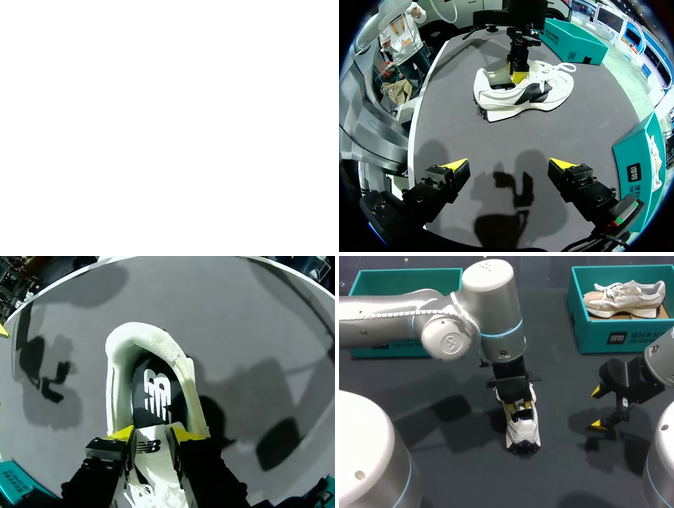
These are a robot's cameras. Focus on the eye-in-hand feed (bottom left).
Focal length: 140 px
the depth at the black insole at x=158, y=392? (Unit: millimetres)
Roughly 142 millimetres from the viewpoint.

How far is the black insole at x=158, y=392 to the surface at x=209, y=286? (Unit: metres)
~0.210 metres

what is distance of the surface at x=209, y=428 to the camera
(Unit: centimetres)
That's 18.6 centimetres.

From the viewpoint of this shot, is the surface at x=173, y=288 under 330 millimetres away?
Yes.

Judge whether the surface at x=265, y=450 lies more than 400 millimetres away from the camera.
No.

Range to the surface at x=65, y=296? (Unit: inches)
Approximately 9.6 inches.

